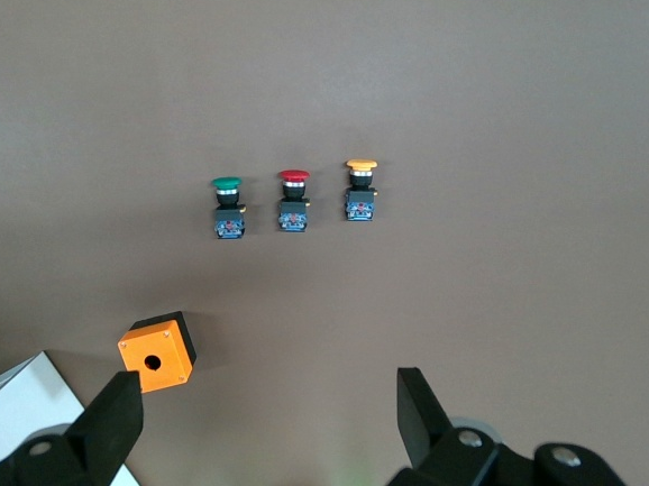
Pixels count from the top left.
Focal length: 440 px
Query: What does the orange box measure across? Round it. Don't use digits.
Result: nine centimetres
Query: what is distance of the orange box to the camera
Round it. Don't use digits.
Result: fifty-six centimetres
